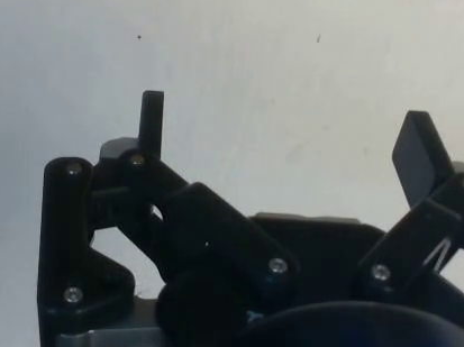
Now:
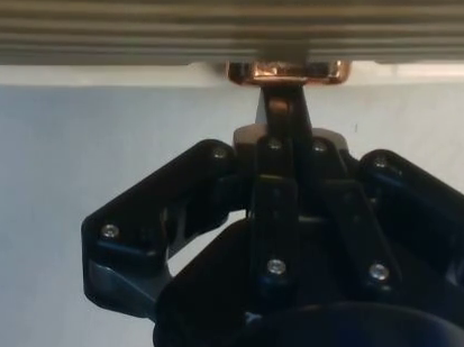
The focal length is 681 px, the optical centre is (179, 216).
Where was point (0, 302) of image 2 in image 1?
[48, 123]
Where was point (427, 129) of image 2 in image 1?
out of view
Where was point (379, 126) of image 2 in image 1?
out of view
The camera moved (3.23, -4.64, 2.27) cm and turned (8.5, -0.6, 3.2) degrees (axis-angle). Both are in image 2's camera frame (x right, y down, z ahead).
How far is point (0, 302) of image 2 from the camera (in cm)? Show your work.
Match in image 1: (48, 123)
Lens distortion: small
Corrected for the turn = (48, 123) rotated by (-8.5, 0.6, -3.2) degrees = (54, 232)
Parallax in y = 232 - 302 = -70 px
Pixels from centre = 232 - 216 = 16 px
Depth = (focal length * move down - pixels from centre * move ahead) / parallax = (681 * (-4.64) - 16 * 2.27) / (-70) = (-3159.84 - 36.32) / (-70) = -3196.16 / (-70) = 45.7 cm
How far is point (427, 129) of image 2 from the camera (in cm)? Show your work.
Match in image 1: out of view, so can't triangulate
Estimated depth: about 41.2 cm
